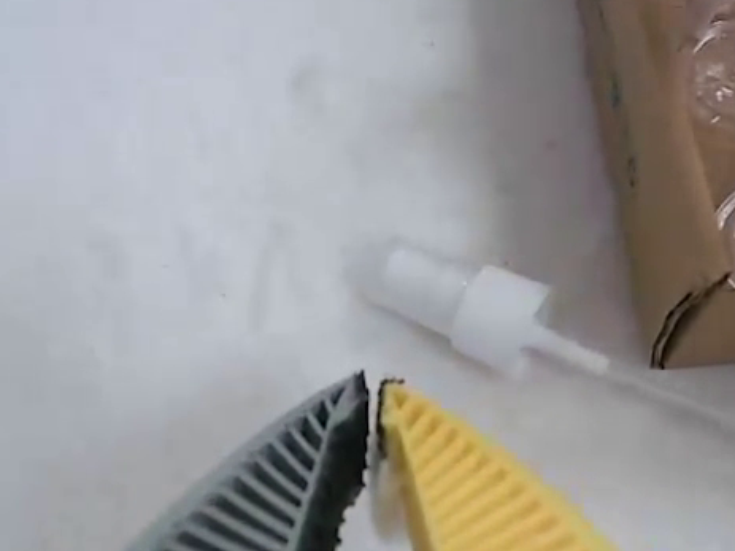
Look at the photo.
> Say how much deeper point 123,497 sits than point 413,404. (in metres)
0.048
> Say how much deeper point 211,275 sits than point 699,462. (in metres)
0.045
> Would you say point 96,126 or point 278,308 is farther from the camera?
point 96,126
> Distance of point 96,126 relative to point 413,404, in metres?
0.153
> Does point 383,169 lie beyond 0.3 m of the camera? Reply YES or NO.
NO
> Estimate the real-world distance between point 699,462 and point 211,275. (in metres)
0.130
